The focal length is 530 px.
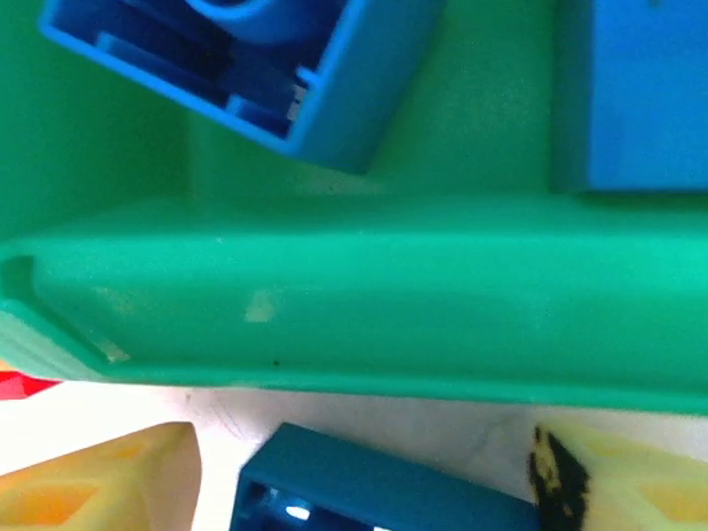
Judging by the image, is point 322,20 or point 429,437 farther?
point 429,437

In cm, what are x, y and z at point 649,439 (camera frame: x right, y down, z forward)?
(5.1, 3.0, 9.0)

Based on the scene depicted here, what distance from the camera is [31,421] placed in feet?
0.40

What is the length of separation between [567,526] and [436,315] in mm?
46

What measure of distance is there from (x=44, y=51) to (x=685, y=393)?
9.0 cm

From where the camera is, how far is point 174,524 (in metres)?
0.08

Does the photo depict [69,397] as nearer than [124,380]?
No

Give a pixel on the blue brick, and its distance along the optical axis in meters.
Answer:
(382, 519), 0.079 meters

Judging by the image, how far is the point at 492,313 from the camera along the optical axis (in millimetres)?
54

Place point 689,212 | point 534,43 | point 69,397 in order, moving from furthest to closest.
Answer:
point 69,397 → point 534,43 → point 689,212

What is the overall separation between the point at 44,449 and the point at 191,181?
2.92 inches

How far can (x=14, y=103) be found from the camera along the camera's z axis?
0.215 feet

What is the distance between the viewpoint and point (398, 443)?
0.331 ft

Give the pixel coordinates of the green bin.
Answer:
(401, 290)

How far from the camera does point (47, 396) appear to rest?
4.72 inches

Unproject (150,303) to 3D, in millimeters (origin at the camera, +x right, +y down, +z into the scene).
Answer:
(-24, 4, 61)

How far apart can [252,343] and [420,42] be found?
0.05 meters

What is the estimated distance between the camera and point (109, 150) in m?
0.08

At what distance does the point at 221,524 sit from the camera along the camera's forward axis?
11.3 cm
